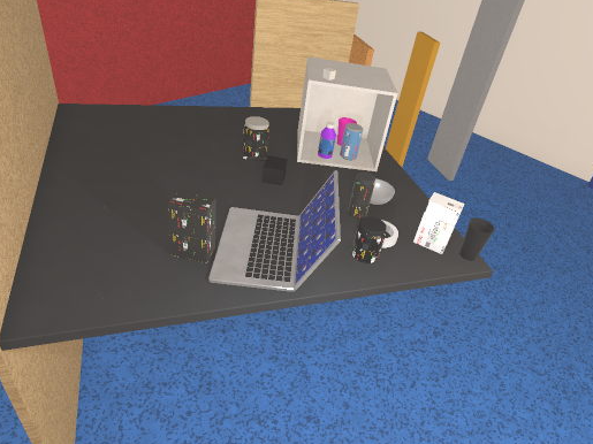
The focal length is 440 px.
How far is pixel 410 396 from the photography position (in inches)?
67.24

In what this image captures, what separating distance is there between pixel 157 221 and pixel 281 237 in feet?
1.126

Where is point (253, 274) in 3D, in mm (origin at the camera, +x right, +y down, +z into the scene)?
(-104, 130, 1093)

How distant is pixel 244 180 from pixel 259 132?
0.603 feet

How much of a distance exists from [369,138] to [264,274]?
0.899 metres

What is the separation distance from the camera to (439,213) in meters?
1.211

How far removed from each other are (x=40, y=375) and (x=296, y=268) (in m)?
0.701

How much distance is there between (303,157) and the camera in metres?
1.616

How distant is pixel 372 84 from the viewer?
147.8 centimetres

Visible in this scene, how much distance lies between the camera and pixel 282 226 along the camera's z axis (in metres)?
1.266

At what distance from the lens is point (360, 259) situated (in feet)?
3.890

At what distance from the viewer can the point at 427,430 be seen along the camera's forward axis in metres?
1.598

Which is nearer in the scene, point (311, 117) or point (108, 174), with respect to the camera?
point (108, 174)

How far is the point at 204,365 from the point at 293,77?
6.151 ft

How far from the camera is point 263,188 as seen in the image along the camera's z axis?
1435mm

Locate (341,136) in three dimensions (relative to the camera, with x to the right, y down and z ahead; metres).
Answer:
(0.175, -0.332, 1.702)

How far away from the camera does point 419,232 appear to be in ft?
4.178

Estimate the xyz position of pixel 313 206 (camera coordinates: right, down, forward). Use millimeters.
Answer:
(50, -44, 1232)

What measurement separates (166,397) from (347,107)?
4.207 ft
